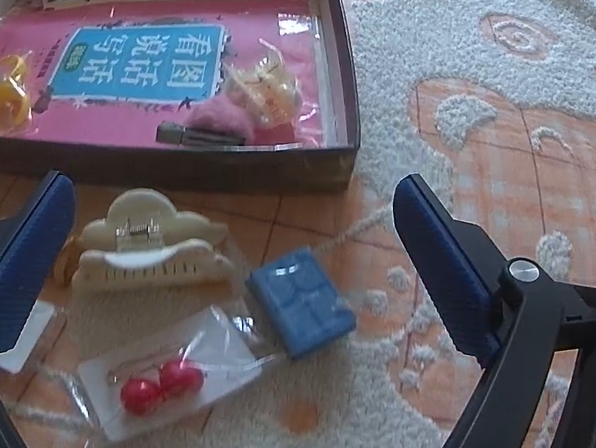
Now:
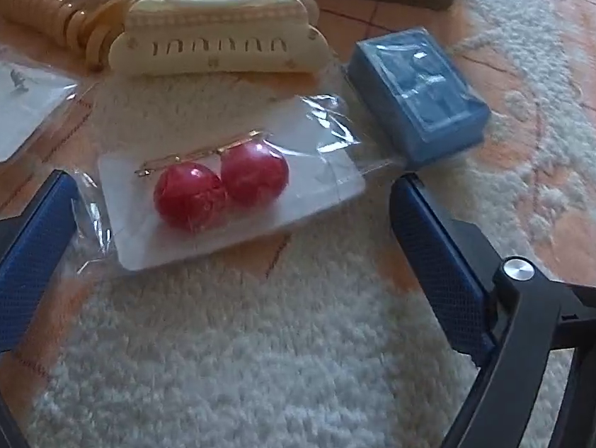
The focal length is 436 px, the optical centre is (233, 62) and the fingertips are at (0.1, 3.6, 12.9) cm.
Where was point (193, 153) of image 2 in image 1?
[142, 360]
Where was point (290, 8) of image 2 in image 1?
[198, 251]
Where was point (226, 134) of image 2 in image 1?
[164, 342]
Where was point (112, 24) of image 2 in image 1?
[70, 255]
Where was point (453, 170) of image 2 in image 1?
[335, 346]
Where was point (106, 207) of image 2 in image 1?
[90, 400]
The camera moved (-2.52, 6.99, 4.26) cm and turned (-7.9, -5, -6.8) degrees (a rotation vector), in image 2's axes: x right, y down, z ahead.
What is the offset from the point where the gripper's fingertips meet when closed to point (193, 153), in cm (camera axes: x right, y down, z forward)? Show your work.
Same point in image 1: (142, 360)
Lens distortion: too large to triangulate
Depth by eye ≈ 12.9 cm
Right of the camera = (x - centre x) * depth / focal length = (193 - 233) * 12.9 / 436 = -1.2 cm
Down from the camera = (y - centre y) * depth / focal length = (153 - 62) * 12.9 / 436 = 2.7 cm
Offset = (right, down, depth) - fingertips = (-1.2, 2.7, 12.9) - (0.1, 3.6, 12.9) = (-1.3, -0.9, 0.0) cm
Between the fingers? yes
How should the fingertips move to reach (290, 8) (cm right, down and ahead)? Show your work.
Same point in image 1: (198, 251)
Lens distortion: too large to triangulate
Depth by eye ≈ 13.7 cm
Right of the camera = (x - centre x) * depth / focal length = (290 - 233) * 13.7 / 436 = 1.8 cm
Down from the camera = (y - centre y) * depth / focal length = (8 - 62) * 13.7 / 436 = -1.7 cm
Offset = (right, down, depth) - fingertips = (1.8, -1.7, 13.7) - (0.1, 3.6, 12.9) = (1.7, -5.3, 0.8) cm
Between the fingers? no
